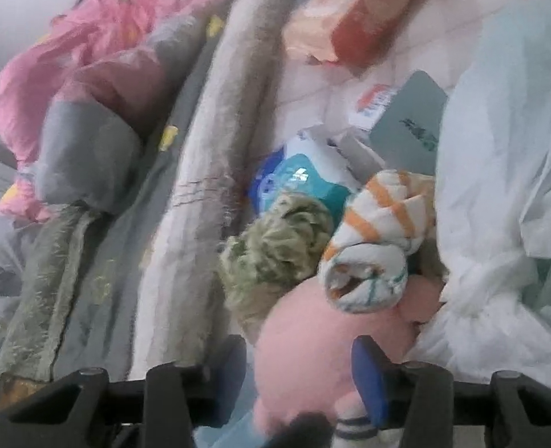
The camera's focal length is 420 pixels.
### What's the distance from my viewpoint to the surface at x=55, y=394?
Somewhere near 7.5 cm.

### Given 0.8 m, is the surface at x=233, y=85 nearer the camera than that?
Yes

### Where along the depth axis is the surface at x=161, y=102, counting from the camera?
70.9 cm, roughly.

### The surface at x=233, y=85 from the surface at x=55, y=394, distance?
They're about 44.4 cm apart.

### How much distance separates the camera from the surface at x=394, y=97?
Somewhere near 25.3 cm.

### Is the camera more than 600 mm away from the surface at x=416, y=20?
No

